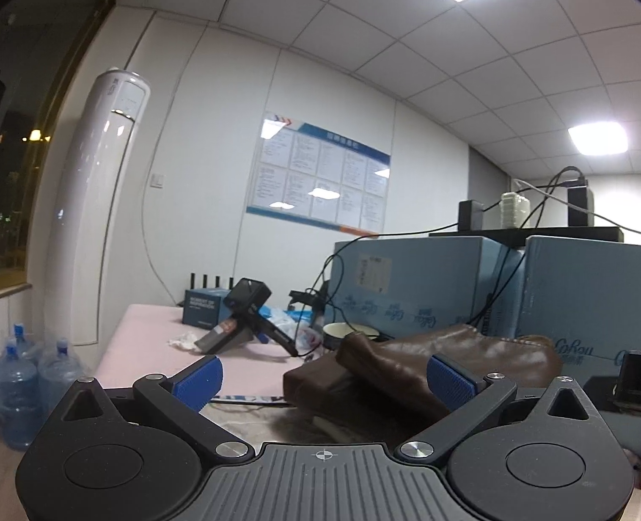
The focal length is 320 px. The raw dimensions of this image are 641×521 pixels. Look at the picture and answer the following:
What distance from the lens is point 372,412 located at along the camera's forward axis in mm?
239

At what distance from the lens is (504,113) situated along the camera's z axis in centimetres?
235.3

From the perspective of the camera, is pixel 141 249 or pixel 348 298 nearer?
pixel 348 298

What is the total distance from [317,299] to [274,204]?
1.41 meters

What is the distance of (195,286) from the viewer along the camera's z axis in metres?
1.87

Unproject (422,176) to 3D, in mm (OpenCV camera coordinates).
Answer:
(955, -796, 2795)

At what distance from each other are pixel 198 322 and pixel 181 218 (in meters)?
1.28

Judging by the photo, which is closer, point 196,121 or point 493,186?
point 196,121

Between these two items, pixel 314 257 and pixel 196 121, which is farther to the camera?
pixel 314 257

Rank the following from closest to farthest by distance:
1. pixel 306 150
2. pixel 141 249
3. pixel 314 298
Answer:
pixel 314 298
pixel 141 249
pixel 306 150

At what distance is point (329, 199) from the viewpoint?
2.34 meters

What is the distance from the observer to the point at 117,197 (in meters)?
1.28

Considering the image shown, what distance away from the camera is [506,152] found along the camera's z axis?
3.06m

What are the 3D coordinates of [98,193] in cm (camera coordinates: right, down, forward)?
(-101.0, -32.3, 115.9)

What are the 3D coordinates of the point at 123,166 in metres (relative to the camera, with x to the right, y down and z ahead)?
(-0.958, -0.472, 1.277)

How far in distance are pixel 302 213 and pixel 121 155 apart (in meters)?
1.31

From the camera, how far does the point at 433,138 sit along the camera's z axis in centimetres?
285.7

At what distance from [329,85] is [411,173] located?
3.498 ft

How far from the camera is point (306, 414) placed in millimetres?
337

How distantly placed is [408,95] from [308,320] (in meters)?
2.46

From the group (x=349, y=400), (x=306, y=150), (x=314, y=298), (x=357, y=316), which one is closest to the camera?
(x=349, y=400)

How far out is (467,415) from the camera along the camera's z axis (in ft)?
0.23

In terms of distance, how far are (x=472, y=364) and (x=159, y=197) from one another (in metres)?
1.92
